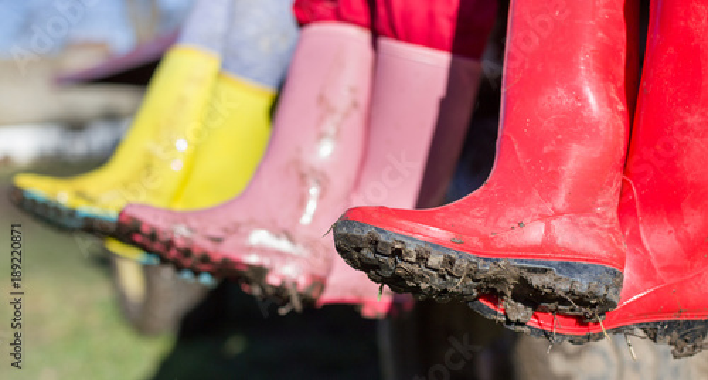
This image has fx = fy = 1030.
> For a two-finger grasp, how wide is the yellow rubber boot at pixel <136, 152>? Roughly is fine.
about 74 millimeters
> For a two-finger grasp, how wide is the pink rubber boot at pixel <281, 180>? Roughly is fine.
about 78 millimeters
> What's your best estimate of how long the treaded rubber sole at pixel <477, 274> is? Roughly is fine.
about 191 millimeters
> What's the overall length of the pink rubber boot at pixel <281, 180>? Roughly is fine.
about 242 millimeters
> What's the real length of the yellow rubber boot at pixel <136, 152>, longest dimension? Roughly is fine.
about 224 millimeters
